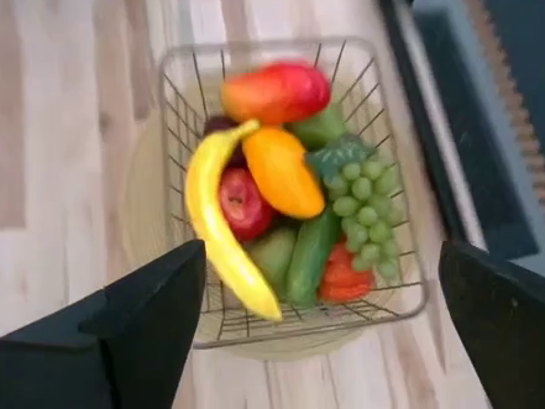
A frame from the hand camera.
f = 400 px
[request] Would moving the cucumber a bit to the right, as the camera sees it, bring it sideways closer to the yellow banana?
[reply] no
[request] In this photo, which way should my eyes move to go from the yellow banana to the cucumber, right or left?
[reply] right
